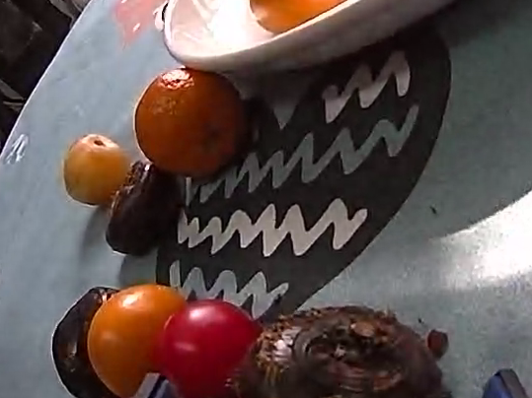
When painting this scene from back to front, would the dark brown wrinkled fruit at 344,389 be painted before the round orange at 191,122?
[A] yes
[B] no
B
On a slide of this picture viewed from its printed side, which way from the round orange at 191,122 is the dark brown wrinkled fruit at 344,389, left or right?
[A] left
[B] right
B
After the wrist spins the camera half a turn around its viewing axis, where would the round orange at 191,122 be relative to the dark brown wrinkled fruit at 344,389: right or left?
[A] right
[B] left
A
